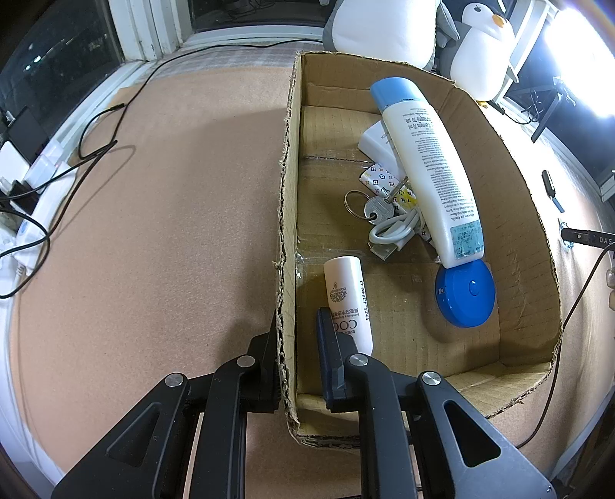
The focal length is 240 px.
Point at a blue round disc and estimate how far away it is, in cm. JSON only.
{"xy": [464, 288], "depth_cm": 12.3}
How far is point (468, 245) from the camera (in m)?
0.118
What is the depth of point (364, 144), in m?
0.163
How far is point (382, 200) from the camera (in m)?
0.154
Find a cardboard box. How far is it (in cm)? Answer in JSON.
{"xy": [494, 362], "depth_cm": 12.1}
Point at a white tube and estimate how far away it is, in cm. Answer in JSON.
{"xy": [346, 297], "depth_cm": 11.4}
